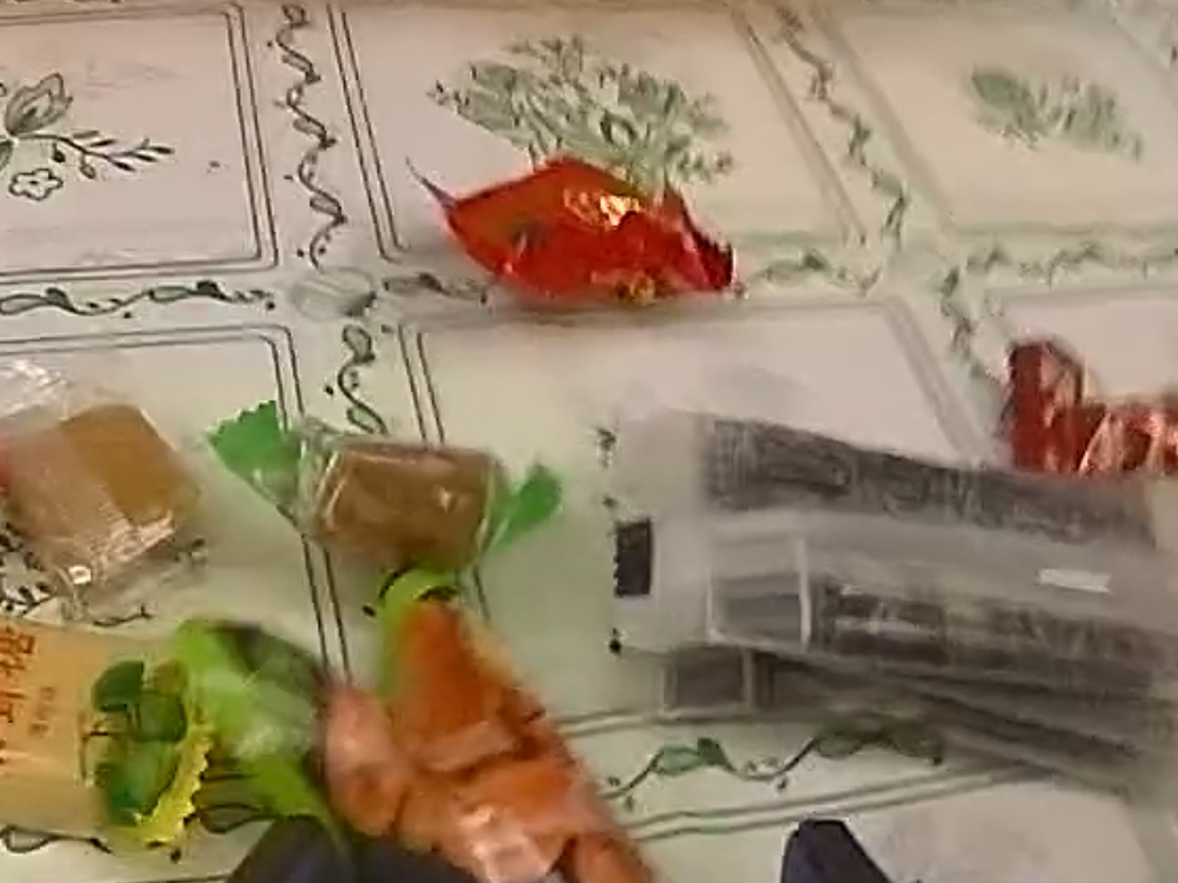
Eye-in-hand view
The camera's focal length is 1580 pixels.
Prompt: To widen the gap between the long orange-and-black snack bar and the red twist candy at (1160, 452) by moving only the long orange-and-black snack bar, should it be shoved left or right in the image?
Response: left

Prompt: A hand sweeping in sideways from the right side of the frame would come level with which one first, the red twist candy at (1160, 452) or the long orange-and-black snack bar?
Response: the red twist candy

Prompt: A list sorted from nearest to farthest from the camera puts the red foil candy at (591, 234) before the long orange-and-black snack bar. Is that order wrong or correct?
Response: wrong

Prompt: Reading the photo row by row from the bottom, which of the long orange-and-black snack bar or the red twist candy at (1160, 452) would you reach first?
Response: the long orange-and-black snack bar

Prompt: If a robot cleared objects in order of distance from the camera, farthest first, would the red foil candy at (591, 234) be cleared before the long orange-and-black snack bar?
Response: yes

